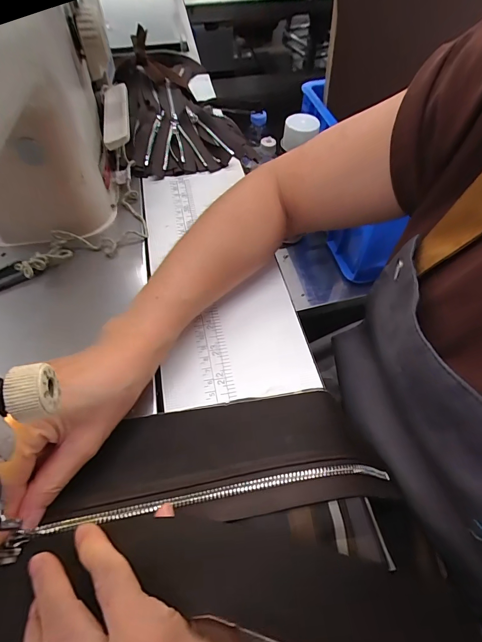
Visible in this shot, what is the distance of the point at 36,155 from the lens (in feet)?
0.92

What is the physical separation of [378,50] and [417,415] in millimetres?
846

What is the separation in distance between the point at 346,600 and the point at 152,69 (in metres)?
0.57

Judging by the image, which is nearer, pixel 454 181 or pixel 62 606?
pixel 62 606

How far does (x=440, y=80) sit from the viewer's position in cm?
21.3

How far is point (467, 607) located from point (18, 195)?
437 millimetres

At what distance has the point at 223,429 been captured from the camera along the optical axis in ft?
0.77

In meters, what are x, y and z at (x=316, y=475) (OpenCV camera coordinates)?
(0.047, 0.097, 0.219)

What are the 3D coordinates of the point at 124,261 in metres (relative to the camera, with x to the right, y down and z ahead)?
(-0.112, -0.057, 0.337)

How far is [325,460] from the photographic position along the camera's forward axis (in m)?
0.23

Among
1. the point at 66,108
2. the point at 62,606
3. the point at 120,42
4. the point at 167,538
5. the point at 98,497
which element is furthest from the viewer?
the point at 120,42

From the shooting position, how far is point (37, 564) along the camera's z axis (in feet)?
0.62

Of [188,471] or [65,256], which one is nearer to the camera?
[188,471]

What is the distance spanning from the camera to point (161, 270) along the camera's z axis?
0.27 m

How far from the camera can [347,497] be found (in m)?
0.21

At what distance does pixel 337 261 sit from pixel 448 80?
0.47 m

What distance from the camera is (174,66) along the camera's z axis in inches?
22.83

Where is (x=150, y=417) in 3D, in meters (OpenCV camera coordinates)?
(-0.063, 0.067, 0.241)

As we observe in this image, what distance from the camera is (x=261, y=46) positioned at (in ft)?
7.39

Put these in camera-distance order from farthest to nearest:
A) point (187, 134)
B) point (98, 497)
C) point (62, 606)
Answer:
point (187, 134) > point (98, 497) > point (62, 606)

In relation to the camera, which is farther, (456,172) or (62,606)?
(456,172)

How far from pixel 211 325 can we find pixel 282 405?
0.297 feet

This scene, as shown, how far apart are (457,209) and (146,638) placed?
0.874ft
